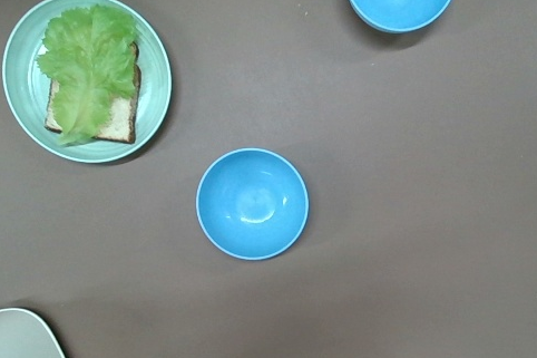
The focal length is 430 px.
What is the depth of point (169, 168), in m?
0.563
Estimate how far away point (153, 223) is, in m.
0.571
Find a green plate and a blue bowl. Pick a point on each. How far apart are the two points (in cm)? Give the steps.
Green plate: pixel (27, 84), depth ≈ 52.5 cm
Blue bowl: pixel (252, 195), depth ≈ 55.8 cm
Gap across the image ≈ 30.4 cm
Depth gap = 55.8 − 52.5 = 3.3 cm
Total distance = √(gap across the image² + depth gap²) = √(30.4² + 3.3²) = 30.6 cm
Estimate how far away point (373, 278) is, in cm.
59.4
